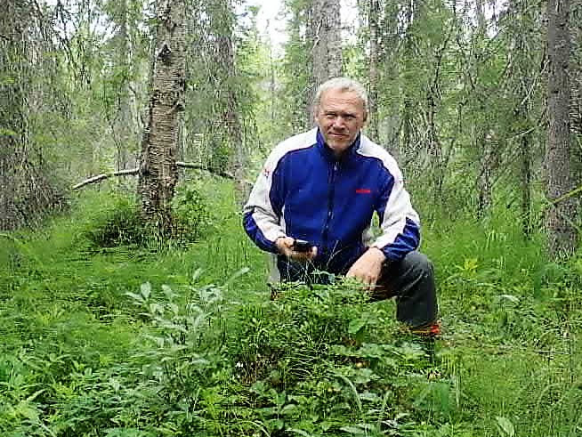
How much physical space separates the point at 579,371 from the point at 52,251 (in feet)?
18.5

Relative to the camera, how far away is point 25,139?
705cm

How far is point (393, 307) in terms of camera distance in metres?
4.46

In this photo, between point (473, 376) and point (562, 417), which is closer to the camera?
point (562, 417)

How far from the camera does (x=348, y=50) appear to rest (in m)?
18.1

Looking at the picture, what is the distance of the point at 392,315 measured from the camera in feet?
13.2

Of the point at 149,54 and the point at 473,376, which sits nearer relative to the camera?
the point at 473,376

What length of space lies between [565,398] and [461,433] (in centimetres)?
37

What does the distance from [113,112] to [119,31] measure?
1161 mm

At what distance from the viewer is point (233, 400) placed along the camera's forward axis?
2.78 metres

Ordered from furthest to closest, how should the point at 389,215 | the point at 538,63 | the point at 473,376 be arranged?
the point at 538,63
the point at 389,215
the point at 473,376

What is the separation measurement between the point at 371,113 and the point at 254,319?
10.8m

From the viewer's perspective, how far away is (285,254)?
3.99 meters

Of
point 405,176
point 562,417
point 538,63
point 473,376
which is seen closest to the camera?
point 562,417

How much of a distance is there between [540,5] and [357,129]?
225cm

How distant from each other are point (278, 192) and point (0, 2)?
3788mm

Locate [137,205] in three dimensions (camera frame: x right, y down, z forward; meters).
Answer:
(-1.61, -0.14, 8.25)

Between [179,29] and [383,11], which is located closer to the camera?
[179,29]

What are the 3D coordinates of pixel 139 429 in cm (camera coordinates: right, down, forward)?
(-53, 73, 277)

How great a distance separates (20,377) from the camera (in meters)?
3.05

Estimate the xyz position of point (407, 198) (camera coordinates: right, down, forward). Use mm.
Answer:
(618, -104, 4115)

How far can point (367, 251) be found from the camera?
400 centimetres

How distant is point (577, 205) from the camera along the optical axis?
5.36m
